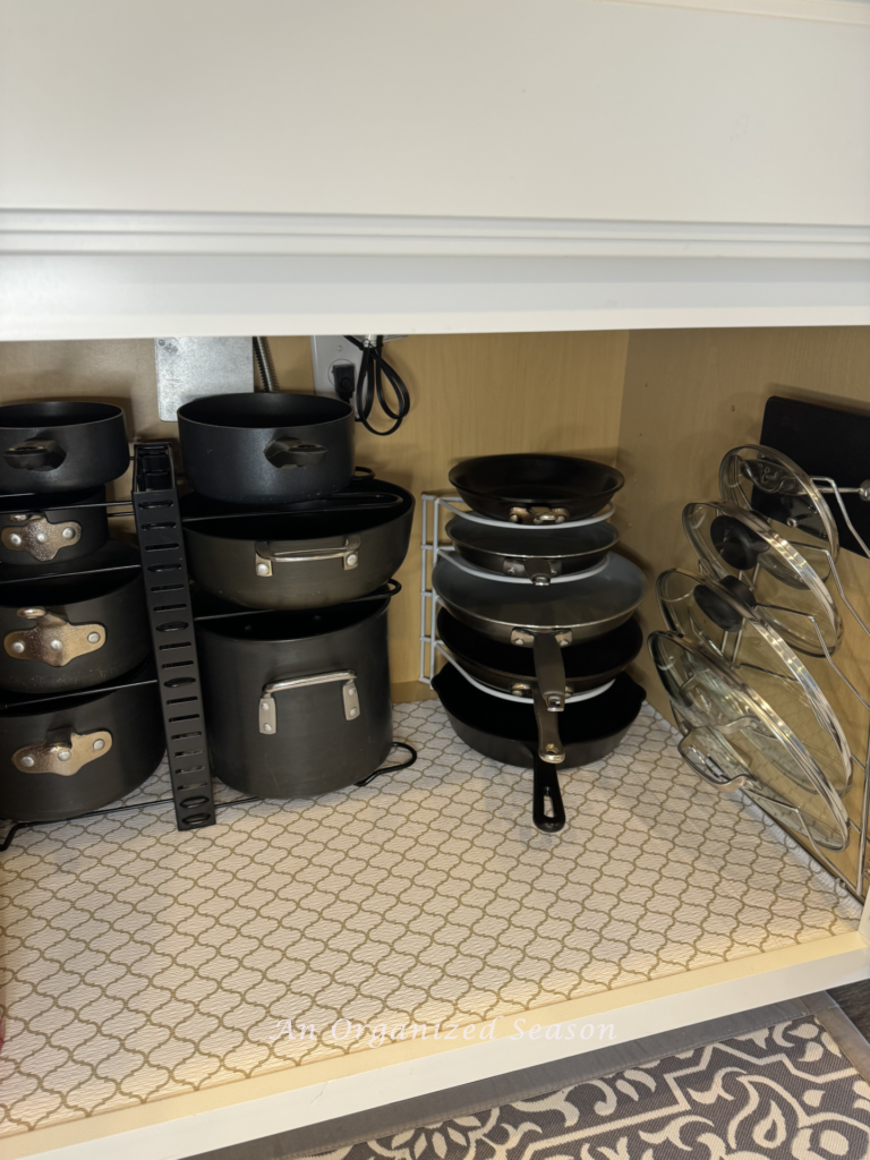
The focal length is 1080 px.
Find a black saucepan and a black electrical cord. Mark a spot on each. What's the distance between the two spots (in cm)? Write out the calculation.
Black saucepan: pixel (303, 551), depth ~ 117.6 cm
Black electrical cord: pixel (376, 385), depth ~ 142.4 cm
Gap in the image plane ~ 23.4 cm
Depth gap = 142.4 - 117.6 = 24.8 cm
Distance = sqrt(gap in the image plane**2 + depth gap**2) = sqrt(23.4**2 + 24.8**2) = 34.1 cm
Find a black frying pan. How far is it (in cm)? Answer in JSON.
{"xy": [520, 732], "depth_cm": 141.7}
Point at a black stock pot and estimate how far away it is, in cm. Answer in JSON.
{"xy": [296, 697], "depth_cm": 126.3}
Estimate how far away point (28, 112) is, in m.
0.78
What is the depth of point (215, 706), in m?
1.29
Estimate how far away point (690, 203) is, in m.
0.91
